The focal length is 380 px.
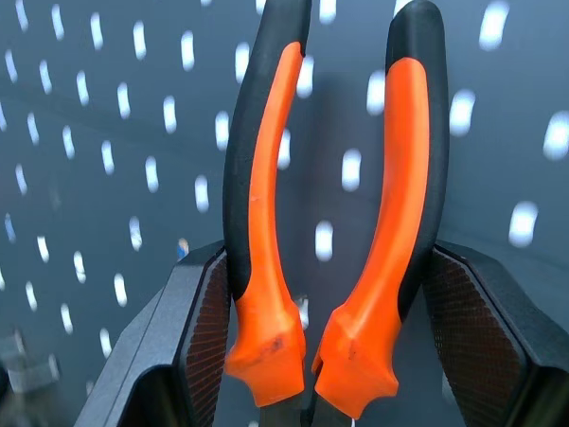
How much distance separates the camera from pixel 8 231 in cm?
16.6

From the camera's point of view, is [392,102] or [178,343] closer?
[178,343]

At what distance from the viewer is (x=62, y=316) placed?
0.155 meters

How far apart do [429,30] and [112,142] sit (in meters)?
0.119

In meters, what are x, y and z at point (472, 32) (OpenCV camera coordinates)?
(0.052, -0.050, 0.103)

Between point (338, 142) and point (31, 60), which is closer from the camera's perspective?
point (338, 142)

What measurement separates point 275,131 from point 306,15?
0.030 meters

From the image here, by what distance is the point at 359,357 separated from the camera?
3.17 inches

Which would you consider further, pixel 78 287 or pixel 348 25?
pixel 78 287

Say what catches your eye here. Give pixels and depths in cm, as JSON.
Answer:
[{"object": "pliers", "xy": [403, 164], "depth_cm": 8.3}]

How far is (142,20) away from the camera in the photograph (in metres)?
0.140

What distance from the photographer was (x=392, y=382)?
3.26 inches

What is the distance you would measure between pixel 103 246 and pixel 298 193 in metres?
0.083

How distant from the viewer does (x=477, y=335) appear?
69 mm

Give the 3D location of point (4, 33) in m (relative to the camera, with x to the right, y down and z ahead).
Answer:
(-0.127, -0.081, 0.168)

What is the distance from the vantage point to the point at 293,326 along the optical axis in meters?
0.084

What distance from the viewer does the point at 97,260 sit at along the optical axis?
148 mm

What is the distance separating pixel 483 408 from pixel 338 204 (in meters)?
0.065
